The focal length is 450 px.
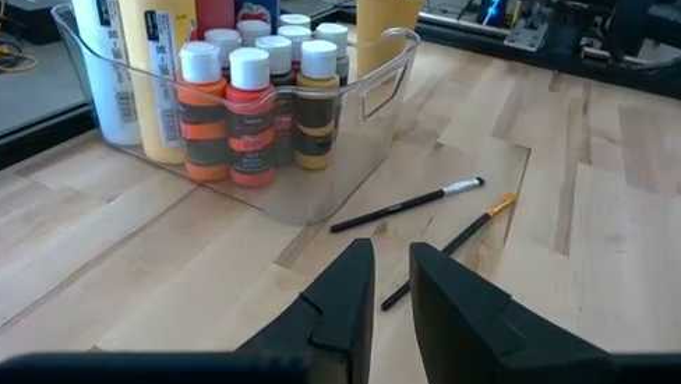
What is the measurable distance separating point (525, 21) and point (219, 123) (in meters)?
0.61

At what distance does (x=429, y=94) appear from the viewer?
0.56 meters

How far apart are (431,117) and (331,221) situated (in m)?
0.22

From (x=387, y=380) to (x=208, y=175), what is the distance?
21.2 centimetres

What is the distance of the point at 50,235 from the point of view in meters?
0.30

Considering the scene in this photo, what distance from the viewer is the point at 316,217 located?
32.1 cm

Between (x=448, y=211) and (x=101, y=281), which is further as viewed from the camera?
(x=448, y=211)

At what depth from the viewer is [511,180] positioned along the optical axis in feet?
1.32

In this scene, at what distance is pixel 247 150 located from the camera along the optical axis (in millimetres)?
337

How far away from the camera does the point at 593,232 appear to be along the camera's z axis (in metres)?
0.35

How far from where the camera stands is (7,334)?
0.783ft

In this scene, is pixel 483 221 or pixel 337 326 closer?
pixel 337 326

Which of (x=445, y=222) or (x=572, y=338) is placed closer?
(x=572, y=338)

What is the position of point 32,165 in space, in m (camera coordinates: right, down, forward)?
(-0.245, -0.021, 0.362)

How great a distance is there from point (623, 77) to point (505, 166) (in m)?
0.37

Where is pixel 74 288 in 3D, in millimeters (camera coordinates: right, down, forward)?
(-153, 55, 264)

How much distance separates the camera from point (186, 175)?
363 millimetres
